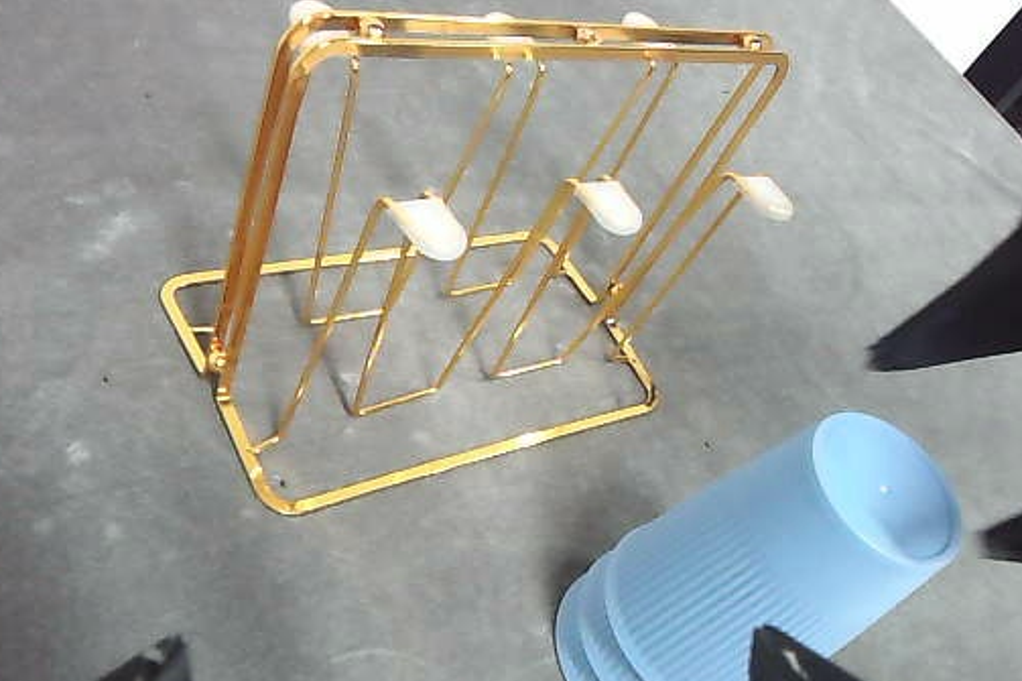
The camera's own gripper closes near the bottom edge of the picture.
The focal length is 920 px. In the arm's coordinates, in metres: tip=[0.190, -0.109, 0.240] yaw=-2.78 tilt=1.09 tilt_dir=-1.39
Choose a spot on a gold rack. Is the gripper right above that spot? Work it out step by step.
Gold rack: at (324, 31)
Going straight down, the gripper lands: below the image
Error right in the image ≈ -0.036 m
Error up in the image ≈ 0.218 m
Image right, in the arm's axes = (cos(yaw), sin(yaw)) = (cos(-2.78), sin(-2.78)) = (-0.935, -0.354)
Image up, in the arm's axes = (-sin(yaw), cos(yaw)) = (0.354, -0.935)
Move = error right × image right + error up × image up = -0.036 × (-0.935, -0.354) + 0.218 × (0.354, -0.935) = (0.111, -0.191) m
New position = tip + move = (0.190, -0.109) + (0.111, -0.191) = (0.301, -0.300) m
Distance to move = √(0.111² + (-0.191)²) = 0.221 m
Lined up (within 0.02 m)? 0.221 ≥ 0.02, so no
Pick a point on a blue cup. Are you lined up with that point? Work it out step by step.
Blue cup: at (819, 533)
Going straight down, the gripper lands: below the image
Error right in the image ≈ 0.125 m
Error up in the image ≈ 0.092 m
Image right, in the arm's axes = (cos(yaw), sin(yaw)) = (cos(-2.78), sin(-2.78)) = (-0.935, -0.354)
Image up, in the arm's axes = (-sin(yaw), cos(yaw)) = (0.354, -0.935)
Move = error right × image right + error up × image up = 0.125 × (-0.935, -0.354) + 0.092 × (0.354, -0.935) = (-0.084, -0.130) m
New position = tip + move = (0.190, -0.109) + (-0.084, -0.130) = (0.106, -0.239) m
Distance to move = √((-0.084)² + (-0.130)²) = 0.155 m
Lined up (within 0.02 m)? 0.155 ≥ 0.02, so no
